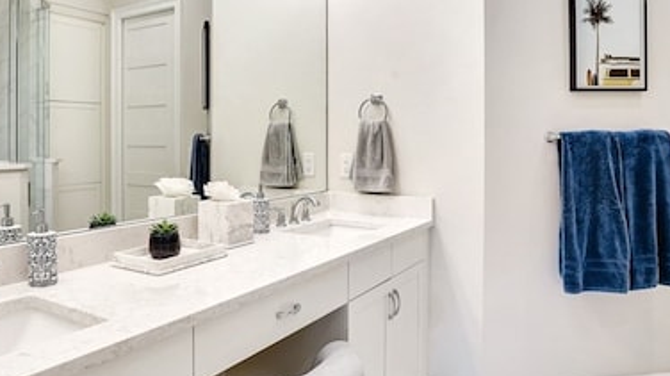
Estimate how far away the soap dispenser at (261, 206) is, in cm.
218.1
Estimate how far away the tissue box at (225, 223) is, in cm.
190.4
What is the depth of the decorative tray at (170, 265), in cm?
160.9
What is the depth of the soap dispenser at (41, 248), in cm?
140.3
